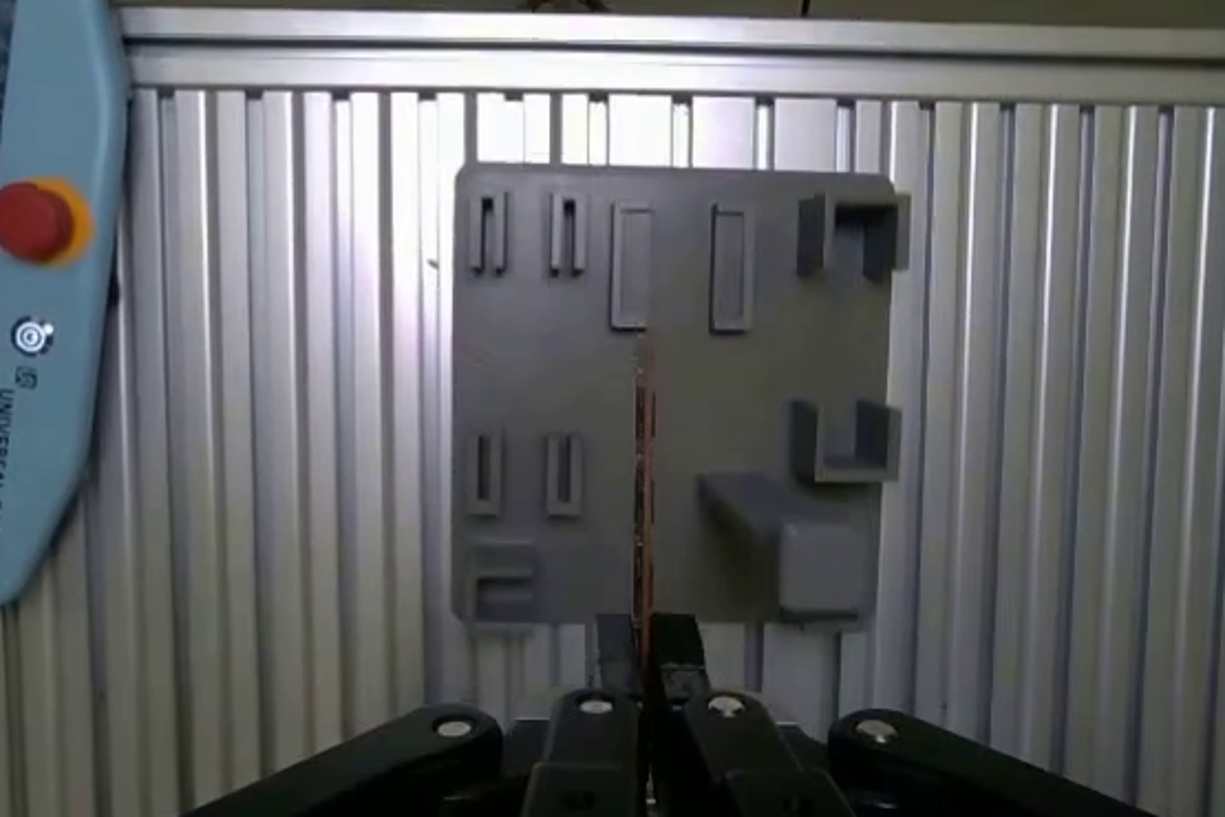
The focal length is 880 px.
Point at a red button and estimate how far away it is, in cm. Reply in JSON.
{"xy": [29, 221], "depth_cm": 34.6}
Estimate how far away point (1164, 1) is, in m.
1.265
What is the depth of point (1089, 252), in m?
0.424
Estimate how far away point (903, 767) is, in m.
0.107
